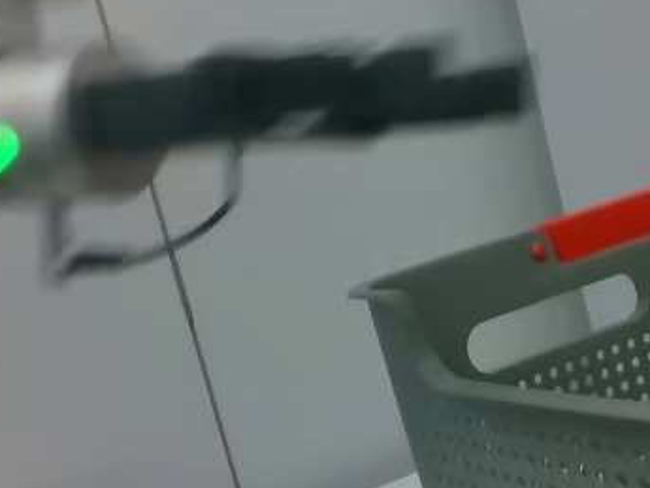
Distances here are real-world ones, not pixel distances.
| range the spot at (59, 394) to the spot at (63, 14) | 27.9 centimeters |
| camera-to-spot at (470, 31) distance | 97.2 centimeters |
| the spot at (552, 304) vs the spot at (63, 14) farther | the spot at (552, 304) |
